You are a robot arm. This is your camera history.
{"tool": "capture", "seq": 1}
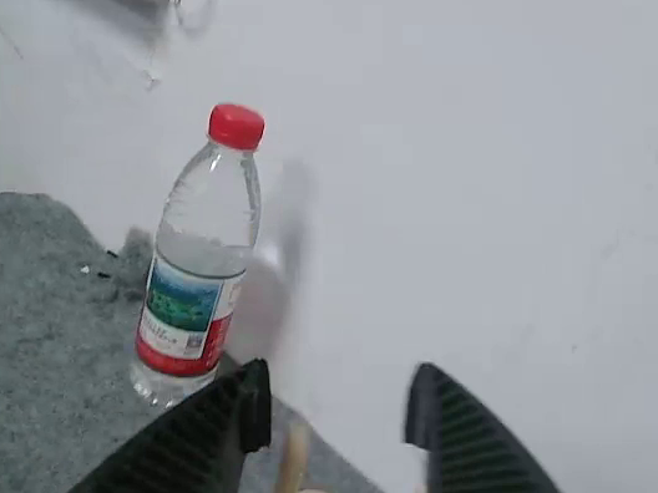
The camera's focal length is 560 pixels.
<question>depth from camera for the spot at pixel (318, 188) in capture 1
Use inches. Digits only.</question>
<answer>14.9</answer>
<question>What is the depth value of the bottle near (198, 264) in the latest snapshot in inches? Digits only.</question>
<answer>12.9</answer>
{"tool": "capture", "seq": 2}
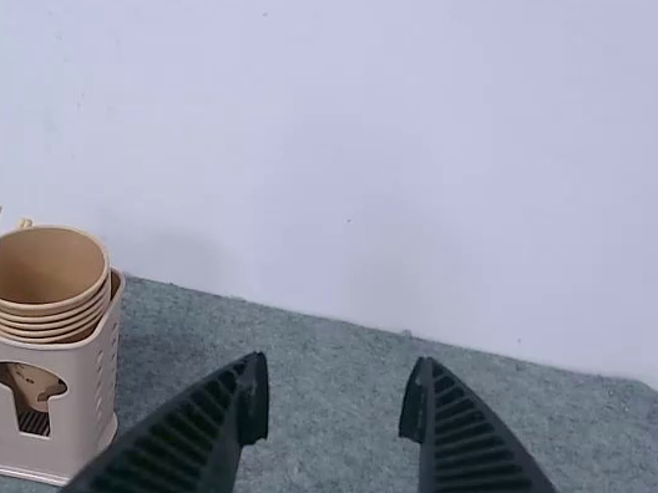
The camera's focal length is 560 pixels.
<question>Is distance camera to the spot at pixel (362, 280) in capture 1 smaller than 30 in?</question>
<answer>Yes</answer>
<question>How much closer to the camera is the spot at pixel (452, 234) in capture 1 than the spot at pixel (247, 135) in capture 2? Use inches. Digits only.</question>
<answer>6.7</answer>
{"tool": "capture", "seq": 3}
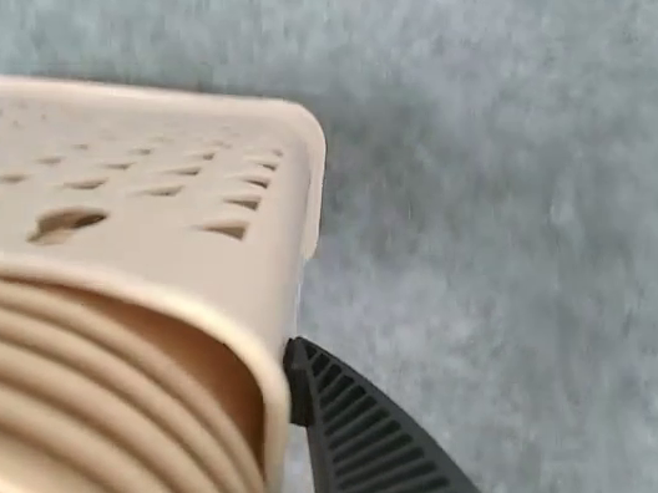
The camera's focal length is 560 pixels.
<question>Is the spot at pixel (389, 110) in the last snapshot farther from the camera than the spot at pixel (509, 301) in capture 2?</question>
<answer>No</answer>
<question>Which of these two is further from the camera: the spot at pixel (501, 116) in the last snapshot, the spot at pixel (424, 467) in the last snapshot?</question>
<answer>spot at pixel (501, 116) in the last snapshot</answer>
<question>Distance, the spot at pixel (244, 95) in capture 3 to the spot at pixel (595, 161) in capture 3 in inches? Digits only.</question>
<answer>6.4</answer>
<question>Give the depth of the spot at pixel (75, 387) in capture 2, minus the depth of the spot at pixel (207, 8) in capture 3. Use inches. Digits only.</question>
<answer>3.9</answer>
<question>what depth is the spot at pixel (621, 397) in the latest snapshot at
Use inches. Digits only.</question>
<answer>11.0</answer>
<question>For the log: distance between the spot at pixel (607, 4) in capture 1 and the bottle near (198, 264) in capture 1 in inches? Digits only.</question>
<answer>9.6</answer>
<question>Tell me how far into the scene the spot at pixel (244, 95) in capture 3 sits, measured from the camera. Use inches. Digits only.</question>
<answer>9.9</answer>
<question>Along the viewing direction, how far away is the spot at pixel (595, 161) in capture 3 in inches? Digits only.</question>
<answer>10.6</answer>
